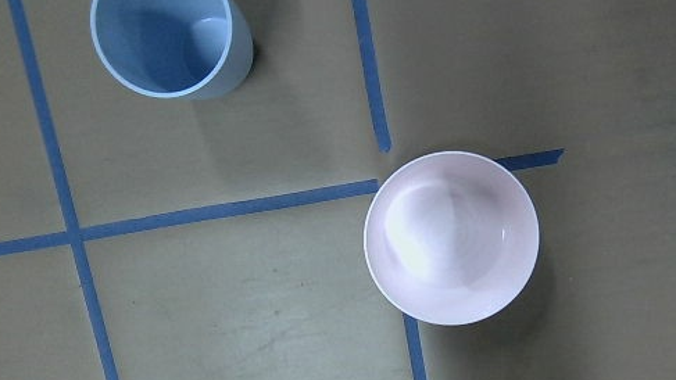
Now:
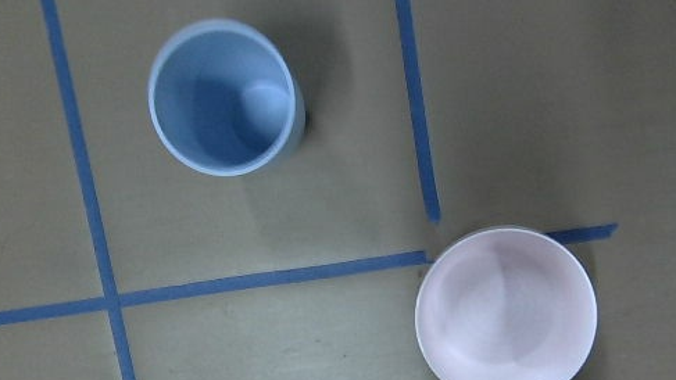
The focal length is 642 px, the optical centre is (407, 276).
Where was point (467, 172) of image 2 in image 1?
[414, 101]
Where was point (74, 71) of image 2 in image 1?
[27, 8]
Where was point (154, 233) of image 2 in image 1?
[113, 167]
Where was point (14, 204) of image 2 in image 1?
out of view
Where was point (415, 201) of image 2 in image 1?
[365, 131]
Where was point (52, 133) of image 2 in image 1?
[9, 71]
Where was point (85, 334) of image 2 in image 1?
[50, 268]
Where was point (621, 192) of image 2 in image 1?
[565, 117]
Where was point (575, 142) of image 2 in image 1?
[519, 68]
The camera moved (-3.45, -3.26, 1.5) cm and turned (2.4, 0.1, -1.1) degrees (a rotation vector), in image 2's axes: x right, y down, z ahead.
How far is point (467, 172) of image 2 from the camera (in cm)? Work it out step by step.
Same point in image 1: (414, 101)
Lens distortion: small
Without the rotation = (414, 101) rotated by (-2.4, -0.1, 1.1) degrees = (416, 130)
Shift in x = 416 − 467 = -51 px
Pixels from centre = 416 − 407 = 9 px
Depth = (focal length × move right − pixels from centre × move ahead) / shift = (642 × (-3.45) − 9 × 1.5) / (-51) = (-2214.9 − 13.5) / (-51) = -2228.4 / (-51) = 43.7 cm
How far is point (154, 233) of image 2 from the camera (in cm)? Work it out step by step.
Same point in image 1: (113, 167)
Lens distortion: small
Without the rotation = (113, 167) rotated by (-2.4, -0.1, 1.1) degrees = (115, 189)
Shift in y = 189 − 233 = -44 px
Pixels from centre = 189 − 276 = -87 px
Depth = (focal length × move down − pixels from centre × move ahead) / shift = (642 × (-3.26) − (-87) × 1.5) / (-44) = (-2092.92 − (-130.5)) / (-44) = -1962.42 / (-44) = 44.6 cm
